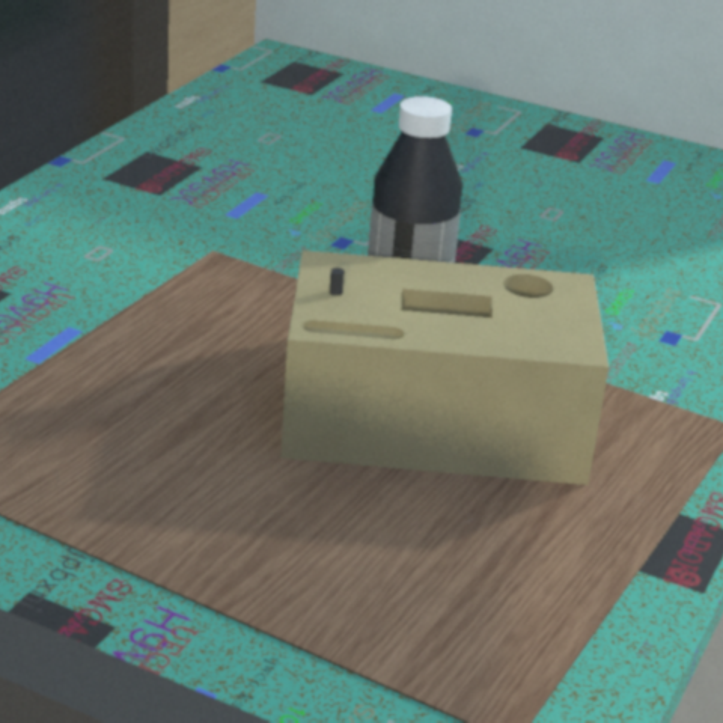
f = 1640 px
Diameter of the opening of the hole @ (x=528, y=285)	29 mm
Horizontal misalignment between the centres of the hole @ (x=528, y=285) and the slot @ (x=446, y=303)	56 mm
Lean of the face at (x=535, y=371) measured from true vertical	0°
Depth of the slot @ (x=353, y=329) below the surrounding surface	5 mm
